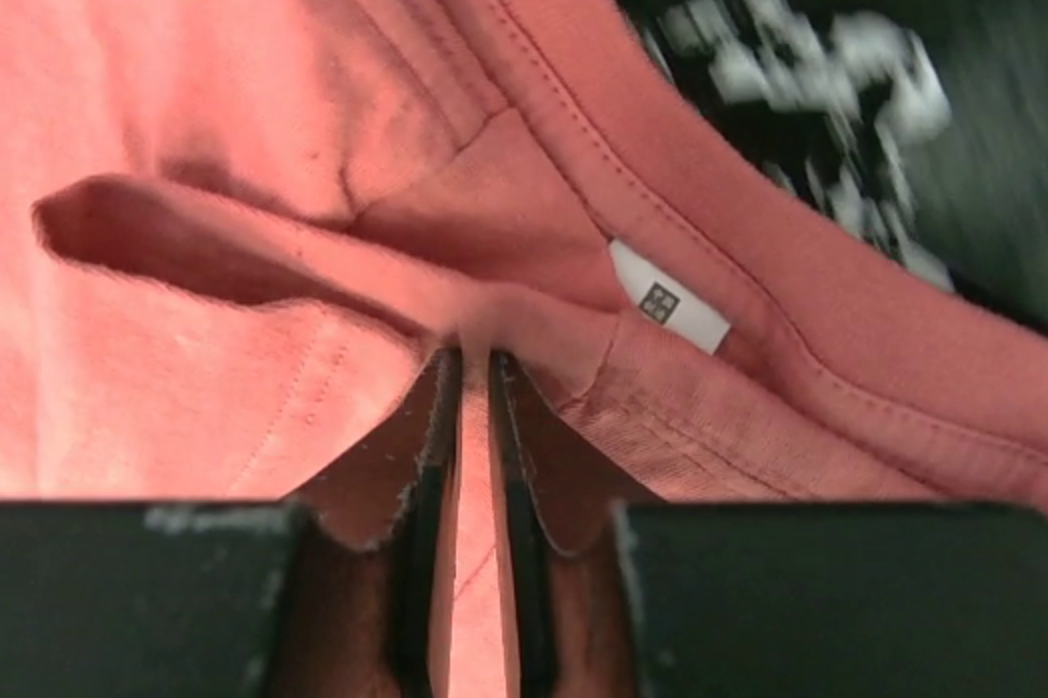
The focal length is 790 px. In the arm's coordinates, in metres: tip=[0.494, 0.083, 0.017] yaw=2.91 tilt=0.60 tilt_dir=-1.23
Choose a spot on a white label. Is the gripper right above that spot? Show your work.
White label: pixel (659, 295)
Spot straight below the gripper: (472, 370)
Error right in the image ≈ 0.034 m
Error up in the image ≈ 0.021 m
Image right, in the arm's axes = (cos(yaw), sin(yaw)) = (cos(2.91), sin(2.91)) = (-0.973, 0.230)
Image up, in the arm's axes = (-sin(yaw), cos(yaw)) = (-0.230, -0.973)
Move = error right × image right + error up × image up = 0.034 × (-0.973, 0.230) + 0.021 × (-0.230, -0.973) = (-0.038, -0.013) m
New position = tip + move = (0.494, 0.083) + (-0.038, -0.013) = (0.456, 0.070) m
Length of the move = √((-0.038)² + (-0.013)²) = 0.040 m
Lined up (within 0.02 m)? 0.040 ≥ 0.02, so no
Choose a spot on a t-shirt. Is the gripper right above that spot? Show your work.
T-shirt: pixel (307, 111)
Spot straight below the gripper: (472, 370)
Error right in the image ≈ -0.025 m
Error up in the image ≈ 0.050 m
Image right, in the arm's axes = (cos(yaw), sin(yaw)) = (cos(2.91), sin(2.91)) = (-0.973, 0.230)
Image up, in the arm's axes = (-sin(yaw), cos(yaw)) = (-0.230, -0.973)
Move = error right × image right + error up × image up = -0.025 × (-0.973, 0.230) + 0.050 × (-0.230, -0.973) = (0.013, -0.054) m
New position = tip + move = (0.494, 0.083) + (0.013, -0.054) = (0.507, 0.029) m
Length of the move = √(0.013² + (-0.054)²) = 0.056 m
Lined up (within 0.02 m)? 0.056 ≥ 0.02, so no
